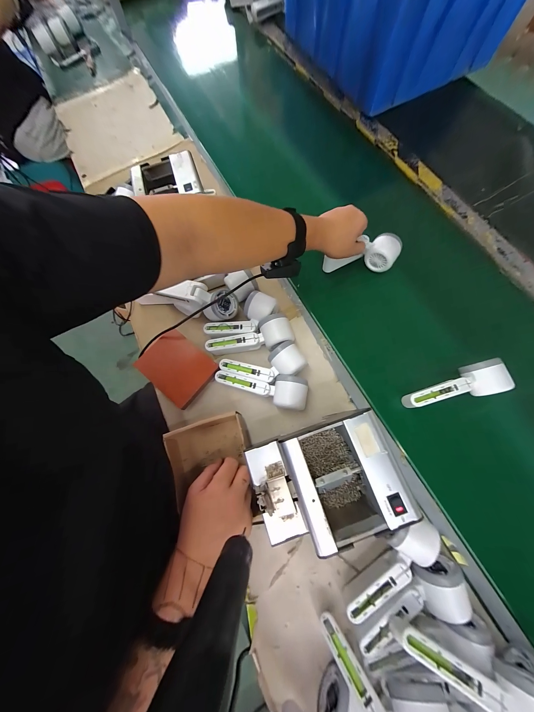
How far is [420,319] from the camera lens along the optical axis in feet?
2.064

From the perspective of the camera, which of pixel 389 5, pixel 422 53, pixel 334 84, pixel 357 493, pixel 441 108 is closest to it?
pixel 357 493

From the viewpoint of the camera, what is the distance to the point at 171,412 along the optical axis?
0.441 m

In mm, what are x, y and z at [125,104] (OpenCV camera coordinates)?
(-482, -855, 762)

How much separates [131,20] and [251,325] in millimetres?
1924

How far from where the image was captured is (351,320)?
70.4 cm

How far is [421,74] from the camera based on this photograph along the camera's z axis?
2.030 feet

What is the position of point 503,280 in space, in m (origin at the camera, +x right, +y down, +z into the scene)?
(0.523, -0.167, 0.497)

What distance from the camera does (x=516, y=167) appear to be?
0.556 meters

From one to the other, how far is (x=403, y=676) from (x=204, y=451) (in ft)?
1.289

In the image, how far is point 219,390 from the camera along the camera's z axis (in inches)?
17.73

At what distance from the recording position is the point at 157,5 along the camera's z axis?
103.4cm

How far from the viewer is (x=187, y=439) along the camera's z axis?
41.6 centimetres

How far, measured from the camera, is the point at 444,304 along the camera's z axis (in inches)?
23.01

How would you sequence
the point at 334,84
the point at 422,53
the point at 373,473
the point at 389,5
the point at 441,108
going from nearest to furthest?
the point at 373,473 → the point at 389,5 → the point at 422,53 → the point at 441,108 → the point at 334,84

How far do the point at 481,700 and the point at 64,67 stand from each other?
2.023m

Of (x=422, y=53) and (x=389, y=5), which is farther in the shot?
(x=422, y=53)

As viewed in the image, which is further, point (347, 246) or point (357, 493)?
point (347, 246)

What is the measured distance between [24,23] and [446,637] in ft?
7.179

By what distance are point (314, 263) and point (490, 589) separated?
697 millimetres

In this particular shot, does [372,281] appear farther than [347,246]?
Yes

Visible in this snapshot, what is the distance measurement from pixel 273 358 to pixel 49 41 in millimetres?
1715

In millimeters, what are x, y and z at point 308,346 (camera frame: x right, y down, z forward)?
(80, -18, 437)
